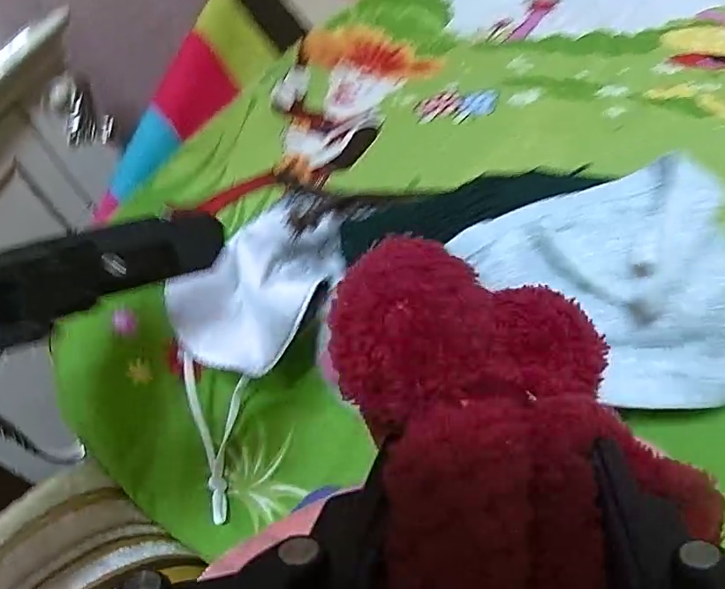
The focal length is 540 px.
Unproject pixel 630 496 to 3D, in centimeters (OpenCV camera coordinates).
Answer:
(4.5, 3.6, 8.1)

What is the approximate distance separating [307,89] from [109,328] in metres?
0.242

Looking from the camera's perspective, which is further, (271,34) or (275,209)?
(271,34)

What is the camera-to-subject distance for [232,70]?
398 millimetres

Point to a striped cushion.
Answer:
(35, 580)

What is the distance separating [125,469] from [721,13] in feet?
1.887

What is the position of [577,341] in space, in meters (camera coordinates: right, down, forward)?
(0.049, 0.011, 0.119)

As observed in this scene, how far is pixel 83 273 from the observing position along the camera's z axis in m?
0.121

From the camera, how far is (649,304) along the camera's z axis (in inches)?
6.55

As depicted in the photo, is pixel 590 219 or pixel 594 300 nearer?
pixel 594 300

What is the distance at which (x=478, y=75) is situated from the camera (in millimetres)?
399

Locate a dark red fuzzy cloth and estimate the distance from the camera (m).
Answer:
(494,465), 0.093 m

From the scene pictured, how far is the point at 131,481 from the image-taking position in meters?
0.277

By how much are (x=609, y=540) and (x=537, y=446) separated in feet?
0.078

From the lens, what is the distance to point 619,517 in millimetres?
78

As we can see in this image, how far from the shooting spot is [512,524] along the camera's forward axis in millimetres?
85

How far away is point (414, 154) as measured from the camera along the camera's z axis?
1.168 feet

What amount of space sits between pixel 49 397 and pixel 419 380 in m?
0.519

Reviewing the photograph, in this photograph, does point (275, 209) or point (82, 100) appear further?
point (82, 100)
